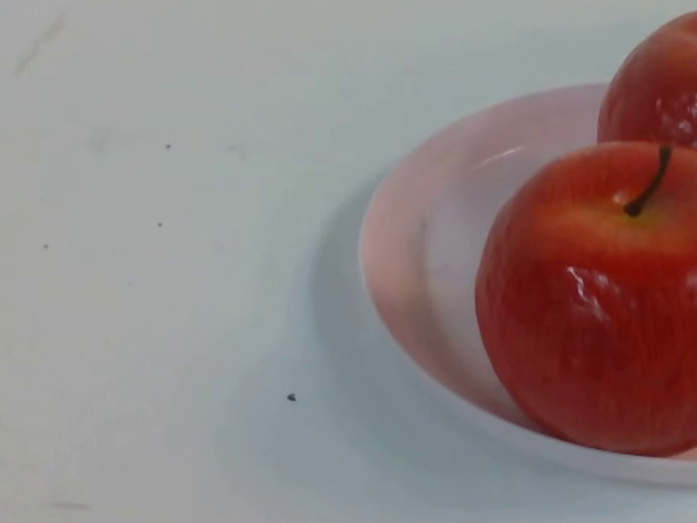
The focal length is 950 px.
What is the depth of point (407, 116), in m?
0.398
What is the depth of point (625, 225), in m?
0.224
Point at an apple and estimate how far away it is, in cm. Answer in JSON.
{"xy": [639, 275], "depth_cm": 21.3}
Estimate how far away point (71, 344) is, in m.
0.305
